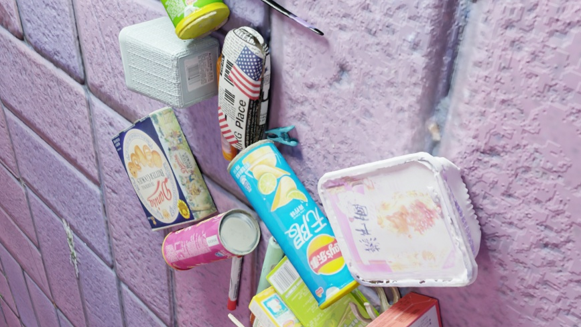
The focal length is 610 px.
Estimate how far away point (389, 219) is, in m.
0.610
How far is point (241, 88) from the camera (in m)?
0.742
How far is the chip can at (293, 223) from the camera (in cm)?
75.4
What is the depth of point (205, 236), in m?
0.939
